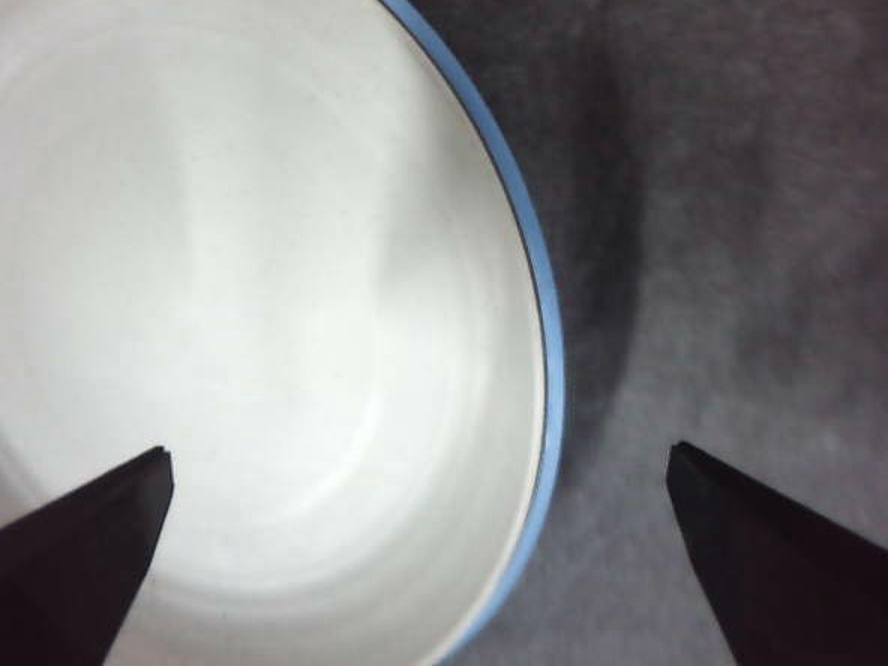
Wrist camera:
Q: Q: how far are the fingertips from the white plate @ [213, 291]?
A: About 0.090 metres
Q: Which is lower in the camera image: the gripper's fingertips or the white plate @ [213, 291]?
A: The gripper's fingertips
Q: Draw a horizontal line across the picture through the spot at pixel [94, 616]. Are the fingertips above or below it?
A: Above
